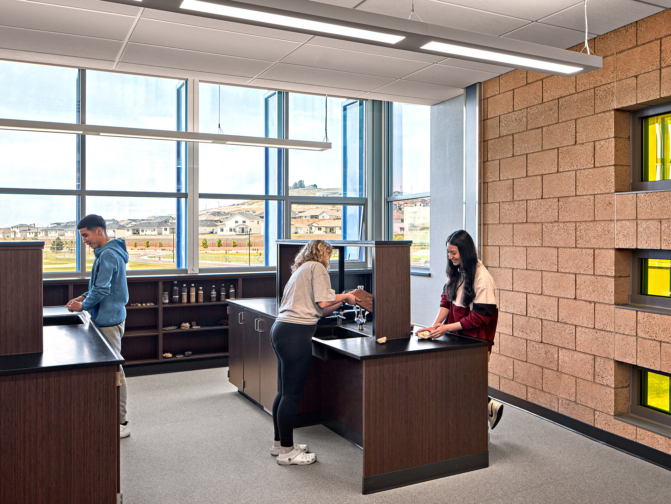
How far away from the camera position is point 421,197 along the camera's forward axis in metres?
7.01

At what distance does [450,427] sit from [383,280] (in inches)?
38.3

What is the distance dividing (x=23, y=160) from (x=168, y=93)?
1.73 metres

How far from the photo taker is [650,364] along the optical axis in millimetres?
3515

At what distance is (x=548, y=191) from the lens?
4321 millimetres

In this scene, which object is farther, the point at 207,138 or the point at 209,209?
the point at 209,209

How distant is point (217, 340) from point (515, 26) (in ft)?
15.5

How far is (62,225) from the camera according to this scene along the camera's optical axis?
639 centimetres

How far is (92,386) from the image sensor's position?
2.65 meters

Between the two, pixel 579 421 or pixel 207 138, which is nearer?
pixel 579 421

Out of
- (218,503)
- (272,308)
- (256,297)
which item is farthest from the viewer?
(256,297)

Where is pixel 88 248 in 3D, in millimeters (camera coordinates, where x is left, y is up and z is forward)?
(2757, 37, 6400)

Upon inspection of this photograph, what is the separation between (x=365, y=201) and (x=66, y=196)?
3.74 m

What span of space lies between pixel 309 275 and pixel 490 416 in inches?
65.4

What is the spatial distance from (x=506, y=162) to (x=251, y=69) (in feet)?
7.74

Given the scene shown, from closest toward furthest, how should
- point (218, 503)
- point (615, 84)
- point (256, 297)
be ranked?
point (218, 503), point (615, 84), point (256, 297)

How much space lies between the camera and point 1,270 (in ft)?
9.37

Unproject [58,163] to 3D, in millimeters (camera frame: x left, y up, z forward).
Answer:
(3039, 975, 6305)

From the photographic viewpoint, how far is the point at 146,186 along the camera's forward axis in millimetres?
6665

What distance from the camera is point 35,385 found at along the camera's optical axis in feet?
8.41

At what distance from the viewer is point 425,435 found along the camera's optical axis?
326 centimetres

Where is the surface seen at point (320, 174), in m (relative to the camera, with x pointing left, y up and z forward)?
(0.20, 1.06, 7.65)

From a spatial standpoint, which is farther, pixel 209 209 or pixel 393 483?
pixel 209 209
